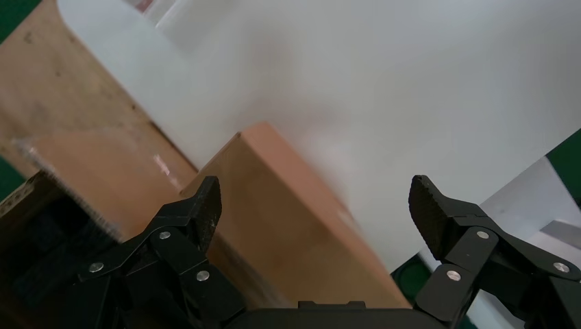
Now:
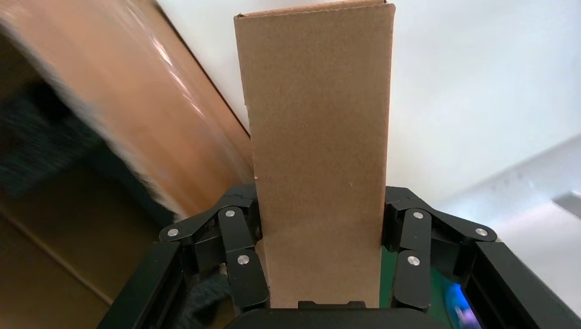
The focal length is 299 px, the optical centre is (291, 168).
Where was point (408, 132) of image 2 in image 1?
[375, 183]
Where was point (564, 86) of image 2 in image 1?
[496, 123]
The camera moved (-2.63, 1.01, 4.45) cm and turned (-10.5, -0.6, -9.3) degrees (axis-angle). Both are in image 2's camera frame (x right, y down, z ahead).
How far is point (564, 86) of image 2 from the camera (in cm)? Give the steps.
Match in image 1: (496, 123)
Lens distortion: small
Corrected for the turn = (496, 123) rotated by (10.5, 0.6, 9.3) degrees = (517, 101)
Disparity in x = 517 - 564 = -47 px
Pixels from centre = 517 - 291 = 226 px
Depth = (focal length * move right - pixels from centre * move ahead) / disparity = (299 * (-2.63) - 226 * 4.45) / (-47) = (-786.37 - 1005.7) / (-47) = -1792.07 / (-47) = 38.1 cm
